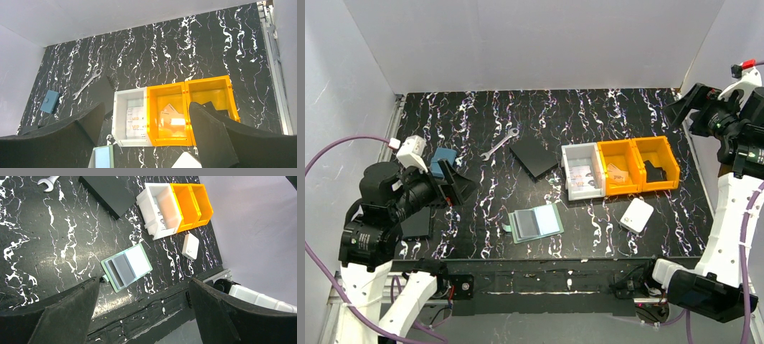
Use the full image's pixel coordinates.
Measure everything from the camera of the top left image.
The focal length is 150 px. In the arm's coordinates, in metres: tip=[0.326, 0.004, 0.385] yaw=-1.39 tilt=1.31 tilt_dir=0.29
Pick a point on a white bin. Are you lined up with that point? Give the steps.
White bin: at (118, 117)
Where the gripper would land, going straight down: (186, 133)
Error right in the picture ≈ -0.220 m
Error up in the picture ≈ 0.064 m
Picture right, in the arm's axes = (cos(yaw), sin(yaw)) = (cos(-1.39), sin(-1.39)) = (0.180, -0.984)
Picture up, in the arm's axes = (-sin(yaw), cos(yaw)) = (0.984, 0.180)
Move = error right · picture right + error up · picture up = -0.220 · (0.180, -0.984) + 0.064 · (0.984, 0.180) = (0.023, 0.228) m
Target = tip + move = (0.326, 0.004) + (0.023, 0.228) = (0.349, 0.232) m
Length of the move = √(0.023² + 0.228²) = 0.229 m
Lined up (within 0.02 m)? 0.229 ≥ 0.02, so no
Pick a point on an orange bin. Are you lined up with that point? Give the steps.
Orange bin: at (149, 115)
Where the gripper would land, going straight down: (186, 133)
Error right in the picture ≈ -0.102 m
Error up in the picture ≈ 0.056 m
Picture right, in the arm's axes = (cos(yaw), sin(yaw)) = (cos(-1.39), sin(-1.39)) = (0.180, -0.984)
Picture up, in the arm's axes = (-sin(yaw), cos(yaw)) = (0.984, 0.180)
Move = error right · picture right + error up · picture up = -0.102 · (0.180, -0.984) + 0.056 · (0.984, 0.180) = (0.037, 0.110) m
Target = tip + move = (0.326, 0.004) + (0.037, 0.110) = (0.363, 0.114) m
Length of the move = √(0.037² + 0.110²) = 0.116 m
Lined up (within 0.02 m)? 0.116 ≥ 0.02, so no
